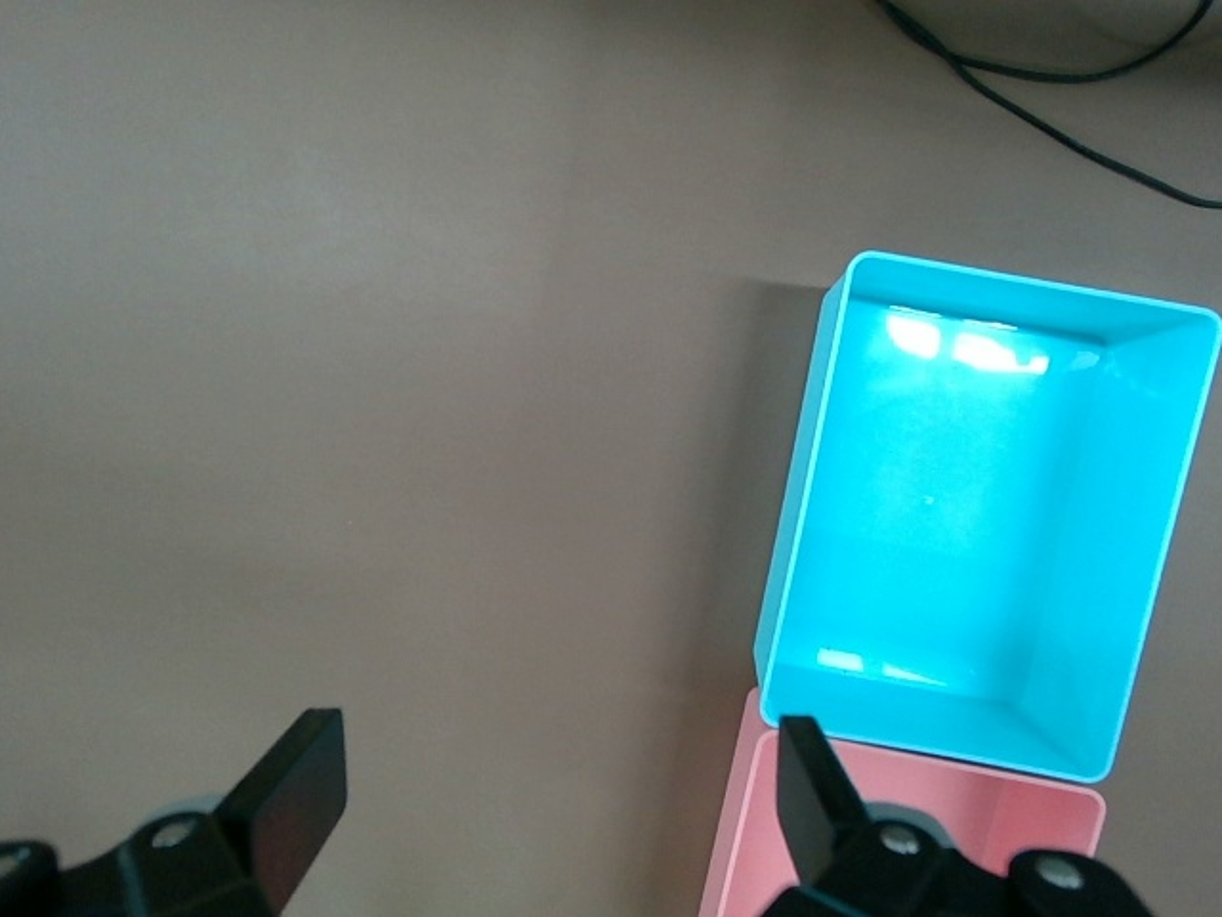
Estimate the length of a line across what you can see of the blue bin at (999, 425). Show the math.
Actual span: about 32.3 cm
Opposite edges: (936, 754), (1029, 280)
Span in pixels = sqrt((1029 - 936)^2 + (754 - 280)^2) = 483 px
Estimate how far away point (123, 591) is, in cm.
60.9
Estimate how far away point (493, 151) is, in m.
0.563
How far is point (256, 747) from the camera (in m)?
0.619
